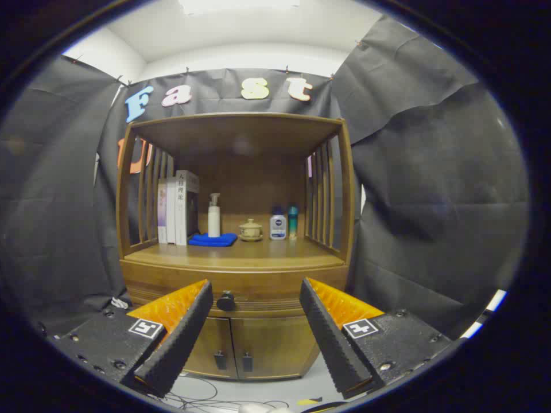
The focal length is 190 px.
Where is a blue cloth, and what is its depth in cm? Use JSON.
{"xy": [212, 240], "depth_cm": 56.1}
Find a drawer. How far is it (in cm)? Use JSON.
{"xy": [241, 292], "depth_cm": 35.4}
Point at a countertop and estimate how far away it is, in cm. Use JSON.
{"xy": [236, 258], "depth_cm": 44.2}
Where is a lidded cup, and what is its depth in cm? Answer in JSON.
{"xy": [250, 229], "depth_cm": 63.9}
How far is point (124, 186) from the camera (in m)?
0.36
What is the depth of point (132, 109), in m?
0.91
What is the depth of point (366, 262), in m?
0.88
